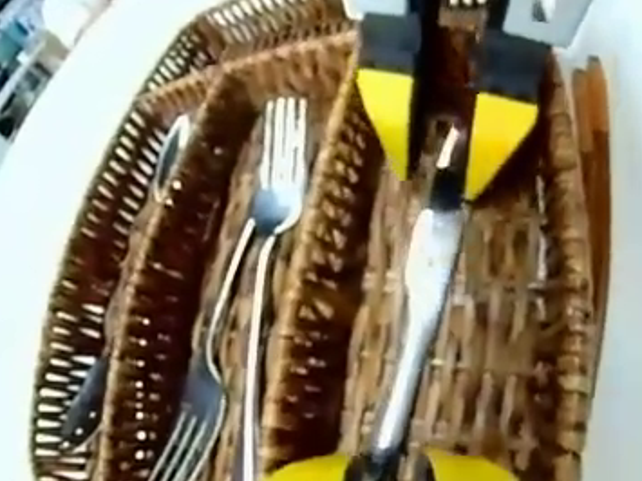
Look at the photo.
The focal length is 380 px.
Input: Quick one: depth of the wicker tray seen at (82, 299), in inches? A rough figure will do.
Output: 8 inches.
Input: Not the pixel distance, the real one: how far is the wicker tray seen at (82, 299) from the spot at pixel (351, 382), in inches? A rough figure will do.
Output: 7 inches.
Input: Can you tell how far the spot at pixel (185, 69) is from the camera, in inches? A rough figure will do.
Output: 11 inches.
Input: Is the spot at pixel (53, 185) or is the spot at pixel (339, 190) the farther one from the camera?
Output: The spot at pixel (53, 185).
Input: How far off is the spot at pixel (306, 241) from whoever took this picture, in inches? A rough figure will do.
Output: 5 inches.
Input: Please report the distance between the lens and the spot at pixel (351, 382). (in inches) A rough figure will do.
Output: 5 inches.
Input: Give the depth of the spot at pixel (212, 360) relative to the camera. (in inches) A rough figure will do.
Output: 6 inches.
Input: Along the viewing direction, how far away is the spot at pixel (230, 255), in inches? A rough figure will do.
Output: 7 inches.
